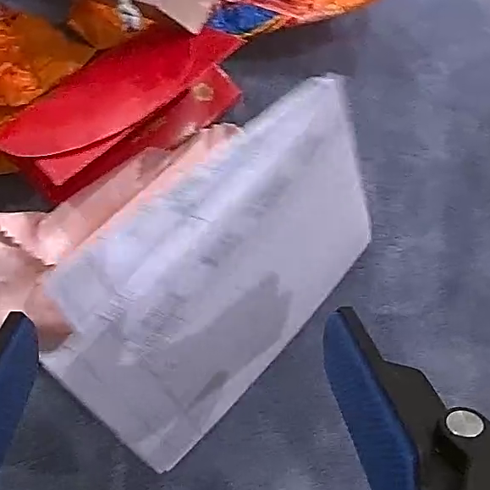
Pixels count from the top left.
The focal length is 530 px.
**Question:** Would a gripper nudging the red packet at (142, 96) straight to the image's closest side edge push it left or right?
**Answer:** Left

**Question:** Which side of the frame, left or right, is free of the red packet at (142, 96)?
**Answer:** Right

